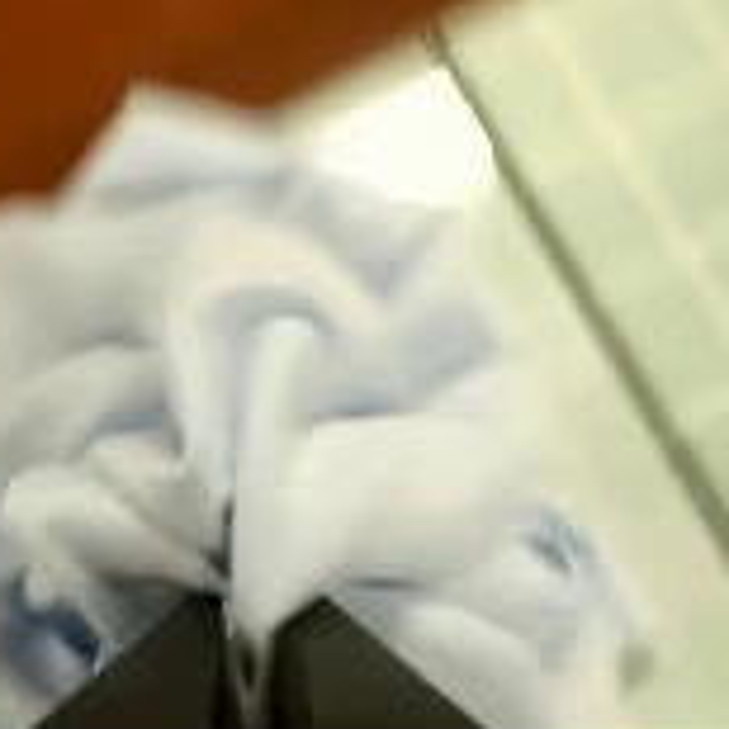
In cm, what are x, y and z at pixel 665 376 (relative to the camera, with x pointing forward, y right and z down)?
(39.1, 10.4, 0.4)

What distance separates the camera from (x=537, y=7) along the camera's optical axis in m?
0.46

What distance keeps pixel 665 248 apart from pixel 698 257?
12 millimetres

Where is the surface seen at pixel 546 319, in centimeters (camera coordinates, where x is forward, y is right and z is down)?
(40.1, 6.5, -1.6)

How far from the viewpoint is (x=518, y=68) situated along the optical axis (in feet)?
1.48

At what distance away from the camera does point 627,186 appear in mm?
422

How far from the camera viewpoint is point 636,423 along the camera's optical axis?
38.4 centimetres

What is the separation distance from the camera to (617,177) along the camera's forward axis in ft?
1.39

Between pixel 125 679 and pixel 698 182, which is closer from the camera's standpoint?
pixel 125 679

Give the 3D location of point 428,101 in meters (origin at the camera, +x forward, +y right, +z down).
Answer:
(0.451, 0.025, -0.107)

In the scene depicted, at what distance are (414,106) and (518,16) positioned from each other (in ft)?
0.19

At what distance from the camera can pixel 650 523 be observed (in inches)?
14.47

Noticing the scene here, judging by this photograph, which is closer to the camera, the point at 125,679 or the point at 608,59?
the point at 125,679

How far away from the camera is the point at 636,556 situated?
36.3 cm

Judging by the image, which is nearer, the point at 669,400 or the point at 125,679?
the point at 125,679

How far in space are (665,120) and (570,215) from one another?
0.06 meters

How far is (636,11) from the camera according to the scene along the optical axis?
17.93 inches

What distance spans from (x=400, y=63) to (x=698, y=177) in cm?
12.7

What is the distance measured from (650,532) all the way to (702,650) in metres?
0.04

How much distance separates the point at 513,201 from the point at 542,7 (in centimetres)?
9.2

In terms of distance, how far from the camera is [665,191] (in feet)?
1.38
